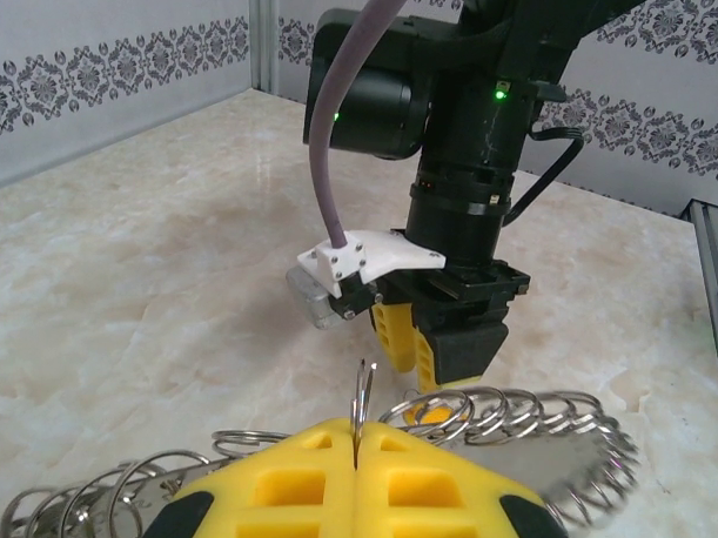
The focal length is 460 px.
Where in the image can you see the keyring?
(501, 411)

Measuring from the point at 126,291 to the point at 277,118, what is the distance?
42.4 cm

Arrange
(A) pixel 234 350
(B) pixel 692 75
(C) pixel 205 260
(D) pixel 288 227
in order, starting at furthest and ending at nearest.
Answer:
(B) pixel 692 75
(D) pixel 288 227
(C) pixel 205 260
(A) pixel 234 350

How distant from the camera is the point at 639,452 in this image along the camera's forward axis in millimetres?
324

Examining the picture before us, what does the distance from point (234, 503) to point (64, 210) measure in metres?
0.503

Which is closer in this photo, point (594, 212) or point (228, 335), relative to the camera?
point (228, 335)

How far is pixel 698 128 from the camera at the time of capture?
614 mm

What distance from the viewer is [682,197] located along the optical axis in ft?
2.173

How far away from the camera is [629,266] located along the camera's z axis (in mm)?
509

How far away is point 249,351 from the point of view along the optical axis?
0.354m

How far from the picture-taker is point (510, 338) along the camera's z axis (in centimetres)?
39.8

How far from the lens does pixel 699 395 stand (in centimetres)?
37.3

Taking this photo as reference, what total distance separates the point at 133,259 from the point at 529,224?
434mm

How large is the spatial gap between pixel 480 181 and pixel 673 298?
1.136 feet

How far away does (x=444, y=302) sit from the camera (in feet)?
0.848

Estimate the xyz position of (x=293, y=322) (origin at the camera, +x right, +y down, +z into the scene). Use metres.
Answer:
(-0.055, 0.044, 0.383)

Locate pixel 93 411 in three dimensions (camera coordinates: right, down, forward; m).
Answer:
(-0.175, 0.094, 0.299)

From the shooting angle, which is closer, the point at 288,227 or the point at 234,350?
the point at 234,350
